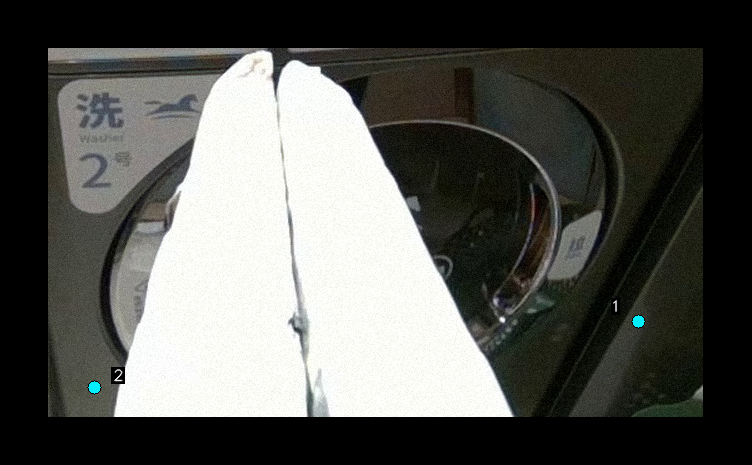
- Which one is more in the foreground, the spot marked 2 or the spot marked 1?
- The spot marked 2.
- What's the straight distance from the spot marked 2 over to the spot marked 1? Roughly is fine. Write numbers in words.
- Sixty-six centimetres.
